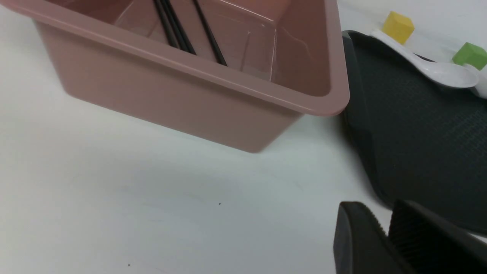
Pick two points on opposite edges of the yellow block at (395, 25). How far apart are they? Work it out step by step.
Physical size ≈ 4.4 cm
Opposite edges: (386, 19), (410, 35)
Size in pixels = √((410 − 386)² + (35 − 19)²) = 29 px
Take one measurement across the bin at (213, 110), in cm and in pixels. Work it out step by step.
Physical size ≈ 20.1 cm
Opposite edges: (58, 76), (346, 76)
Size in pixels = 346 − 58 = 288 px
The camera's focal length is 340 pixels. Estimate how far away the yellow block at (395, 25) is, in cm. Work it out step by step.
Depth = focal length × physical size ÷ size in pixels = 340 × 4.4 ÷ 29 = 51.6 cm
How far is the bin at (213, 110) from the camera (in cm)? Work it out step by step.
Depth = focal length × physical size ÷ size in pixels = 340 × 20.1 ÷ 288 = 23.7 cm
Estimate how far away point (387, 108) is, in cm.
40.7
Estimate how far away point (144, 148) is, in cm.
25.6
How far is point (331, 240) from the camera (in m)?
0.26
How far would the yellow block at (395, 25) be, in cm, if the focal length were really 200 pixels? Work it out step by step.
Depth = focal length × physical size ÷ size in pixels = 200 × 4.4 ÷ 29 = 30.3 cm
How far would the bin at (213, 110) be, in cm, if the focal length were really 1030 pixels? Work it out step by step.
Depth = focal length × physical size ÷ size in pixels = 1030 × 20.1 ÷ 288 = 71.9 cm
